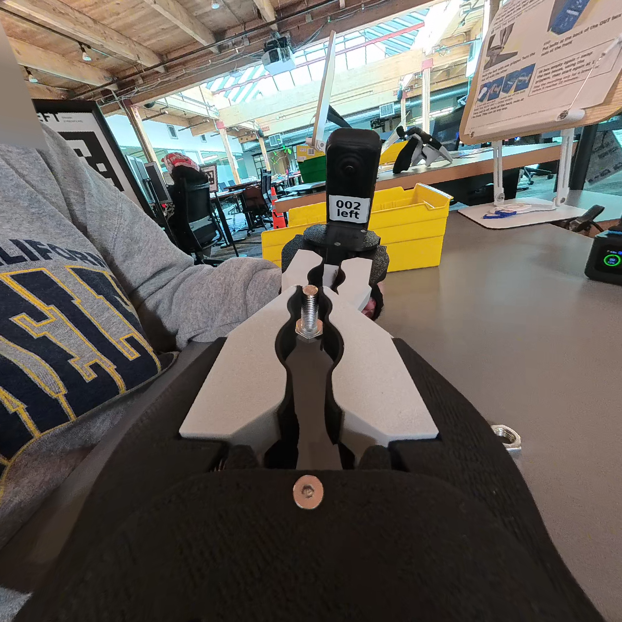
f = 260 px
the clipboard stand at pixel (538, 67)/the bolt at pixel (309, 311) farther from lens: clipboard stand
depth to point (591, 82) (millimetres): 391
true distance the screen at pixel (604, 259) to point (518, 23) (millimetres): 523
